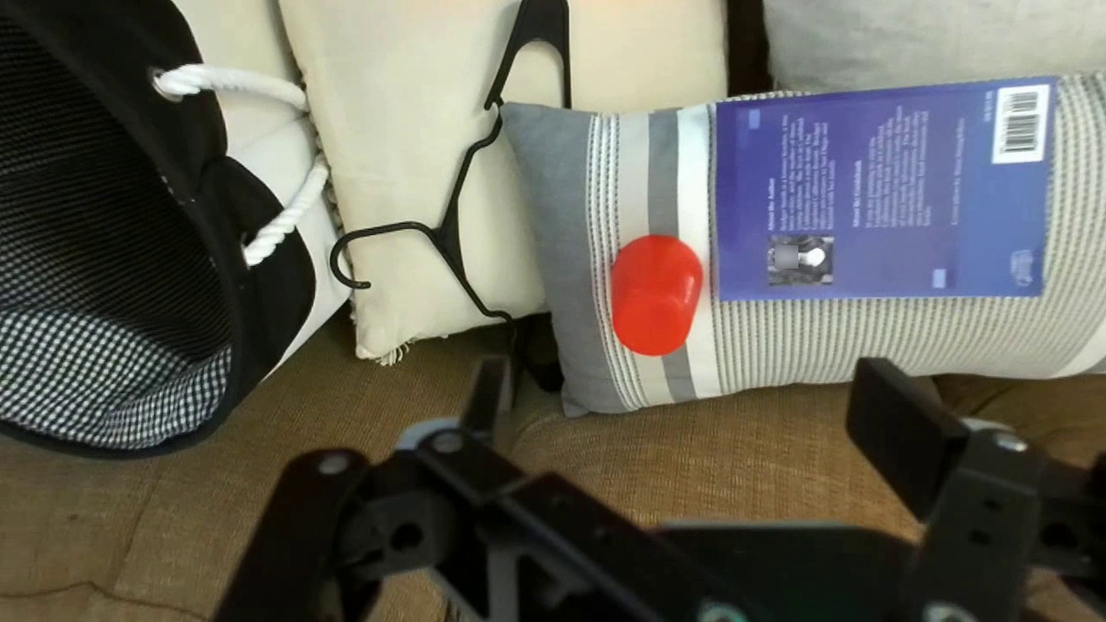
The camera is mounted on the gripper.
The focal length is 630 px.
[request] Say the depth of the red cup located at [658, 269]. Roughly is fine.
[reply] Roughly 48 cm from the viewpoint.
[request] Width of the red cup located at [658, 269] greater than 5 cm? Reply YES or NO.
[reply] YES.
